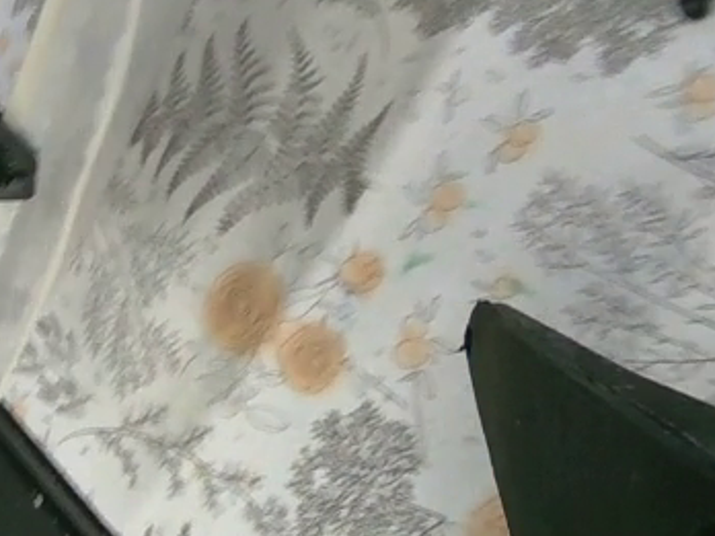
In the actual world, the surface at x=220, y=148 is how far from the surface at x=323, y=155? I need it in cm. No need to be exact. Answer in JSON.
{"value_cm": 6}
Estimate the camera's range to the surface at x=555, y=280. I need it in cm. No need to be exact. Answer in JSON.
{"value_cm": 32}
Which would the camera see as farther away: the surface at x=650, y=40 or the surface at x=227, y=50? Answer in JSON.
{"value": "surface at x=227, y=50"}
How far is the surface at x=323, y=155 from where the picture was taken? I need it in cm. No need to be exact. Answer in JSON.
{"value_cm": 38}
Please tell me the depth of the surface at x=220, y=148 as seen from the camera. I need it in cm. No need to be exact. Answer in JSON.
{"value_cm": 41}
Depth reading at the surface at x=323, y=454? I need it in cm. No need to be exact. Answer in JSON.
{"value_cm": 35}
